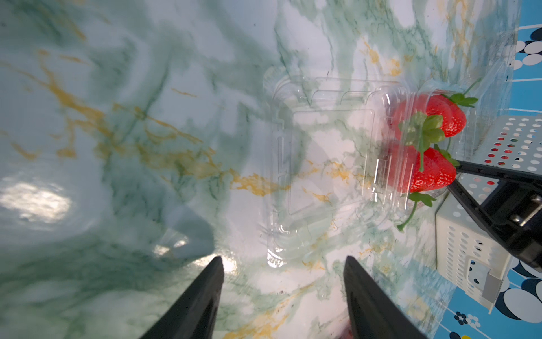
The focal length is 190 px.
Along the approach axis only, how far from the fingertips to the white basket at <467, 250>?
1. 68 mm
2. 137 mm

2

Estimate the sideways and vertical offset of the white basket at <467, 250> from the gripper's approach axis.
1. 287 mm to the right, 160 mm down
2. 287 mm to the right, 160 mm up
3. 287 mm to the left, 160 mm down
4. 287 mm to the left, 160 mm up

1

